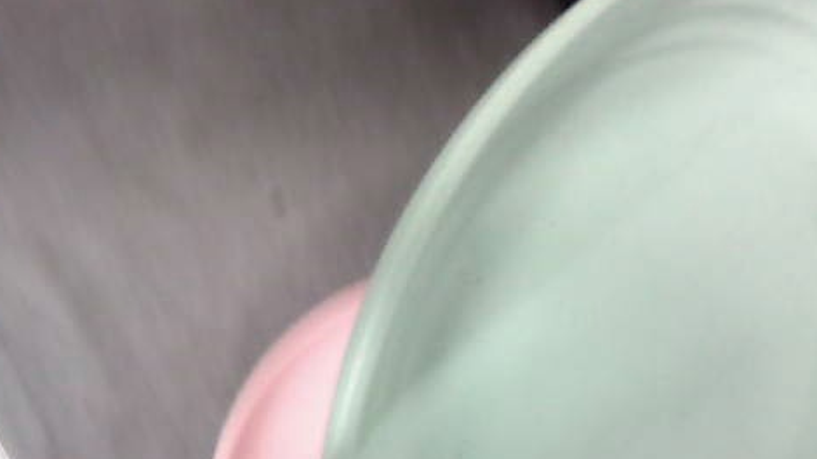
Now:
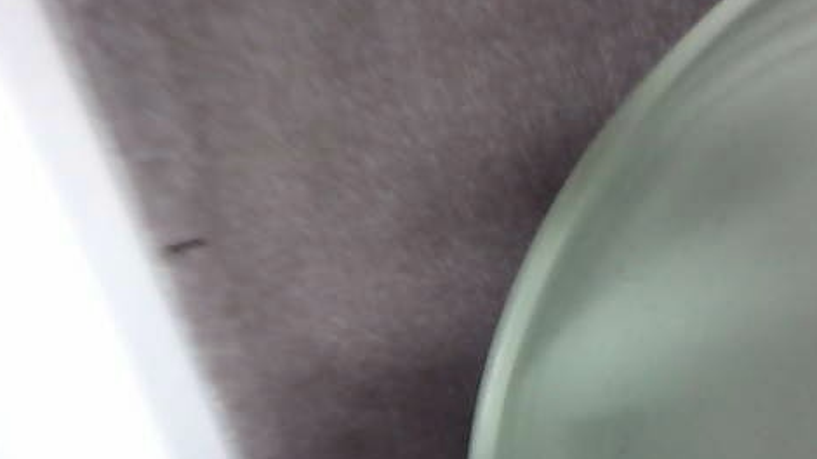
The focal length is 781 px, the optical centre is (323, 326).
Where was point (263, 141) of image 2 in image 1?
[84, 432]
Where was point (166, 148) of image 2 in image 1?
[32, 446]
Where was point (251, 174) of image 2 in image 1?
[80, 450]
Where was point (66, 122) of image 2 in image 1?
out of view
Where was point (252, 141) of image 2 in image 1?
[78, 433]
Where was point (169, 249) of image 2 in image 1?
out of view
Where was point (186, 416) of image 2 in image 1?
out of view
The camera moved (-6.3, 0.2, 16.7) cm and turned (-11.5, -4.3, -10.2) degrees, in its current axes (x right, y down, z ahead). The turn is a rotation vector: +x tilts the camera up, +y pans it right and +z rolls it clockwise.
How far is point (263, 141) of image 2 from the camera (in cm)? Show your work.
In image 1: (84, 432)
Lens distortion: small
Corrected for the turn = (84, 432) rotated by (11.5, 4.3, 10.2) degrees = (146, 237)
Disparity in x = 146 - 263 = -117 px
Pixels from centre = 146 - 323 = -177 px
Depth = (focal length * move right - pixels from centre * move ahead) / disparity = (781 * (-6.3) - (-177) * 16.7) / (-117) = (-4920.3 - (-2955.9)) / (-117) = -1964.4 / (-117) = 16.8 cm
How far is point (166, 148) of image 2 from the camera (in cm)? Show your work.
In image 1: (32, 446)
Lens distortion: small
Corrected for the turn = (32, 446) rotated by (11.5, 4.3, 10.2) degrees = (96, 241)
Disparity in y = 241 - 148 = 93 px
Pixels from centre = 241 - 326 = -85 px
Depth = (focal length * move down - pixels from centre * move ahead) / disparity = (781 * 0.2 - (-85) * 16.7) / 93 = (156.2 - (-1419.5)) / 93 = 1575.7 / 93 = 16.9 cm
